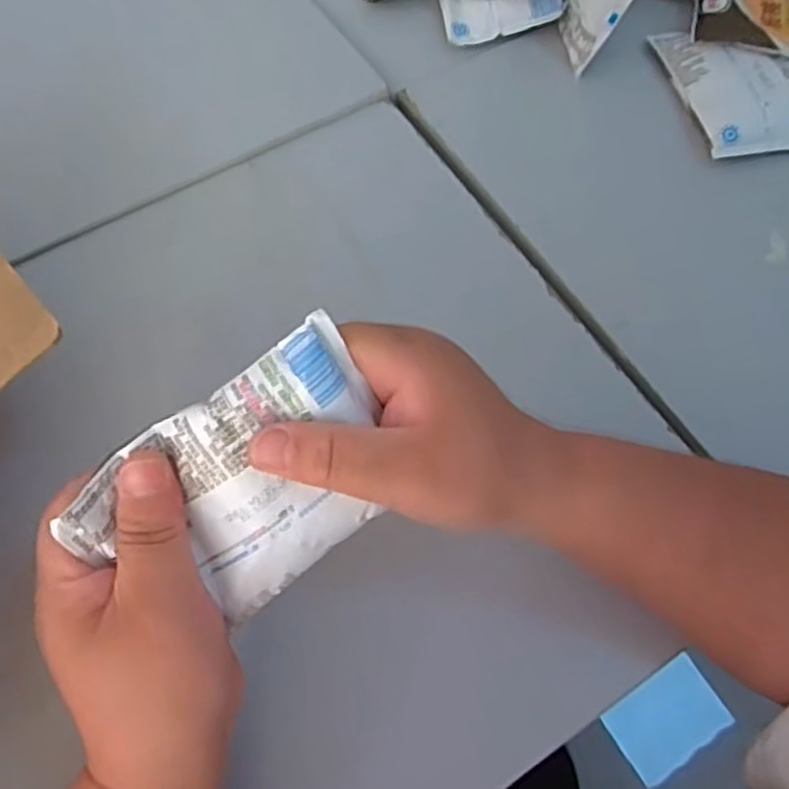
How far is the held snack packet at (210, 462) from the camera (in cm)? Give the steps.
Opposite edges: (67, 551), (348, 347)
True size ≈ 13.3 cm
Apparent size = √((348 − 67)² + (551 − 347)²) = 347 px
Focal length ≈ 740 px
Depth = focal length × true size ÷ apparent size = 740 × 13.3 ÷ 347 = 28.4 cm
